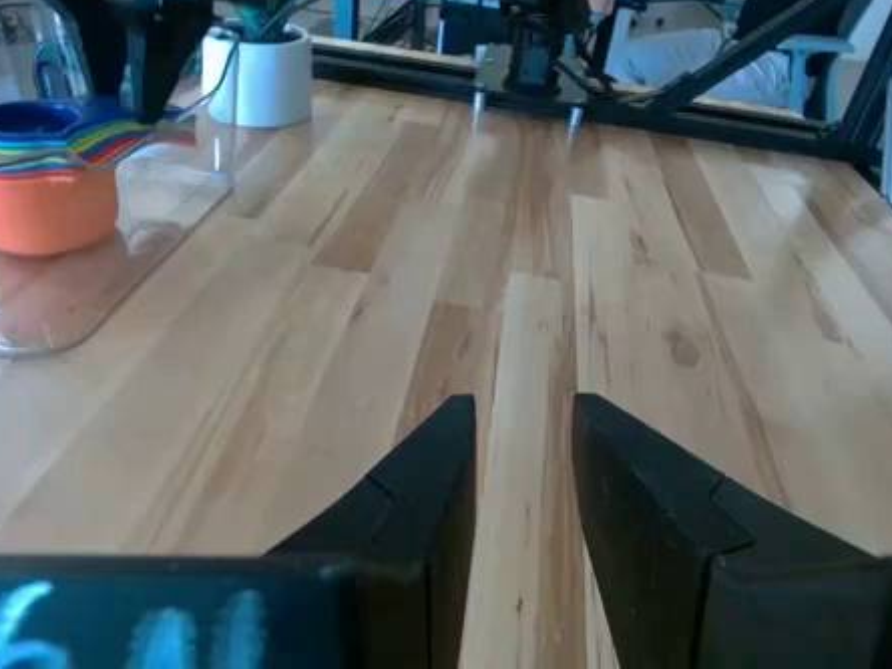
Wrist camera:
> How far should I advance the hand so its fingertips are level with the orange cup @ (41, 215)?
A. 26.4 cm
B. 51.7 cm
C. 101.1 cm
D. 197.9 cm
A. 26.4 cm
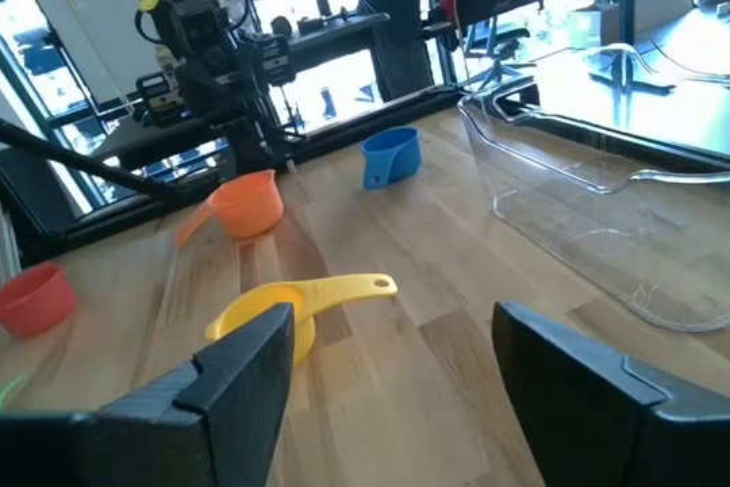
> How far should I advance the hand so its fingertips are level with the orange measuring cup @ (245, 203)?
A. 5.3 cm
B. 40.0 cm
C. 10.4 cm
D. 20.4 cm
B. 40.0 cm
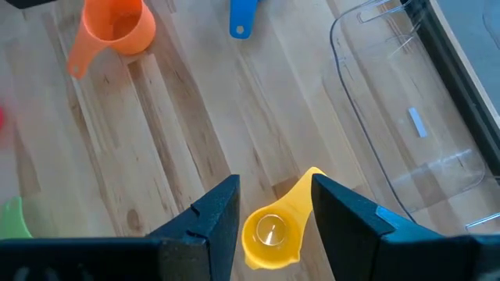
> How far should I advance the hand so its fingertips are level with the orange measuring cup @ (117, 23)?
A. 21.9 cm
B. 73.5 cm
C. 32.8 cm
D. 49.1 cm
C. 32.8 cm
